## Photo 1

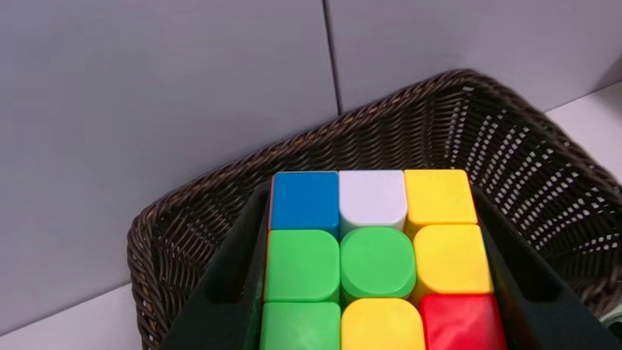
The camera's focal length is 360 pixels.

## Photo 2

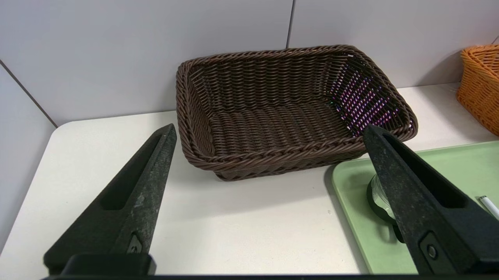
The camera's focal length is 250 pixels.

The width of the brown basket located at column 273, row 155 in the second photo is nineteen centimetres.
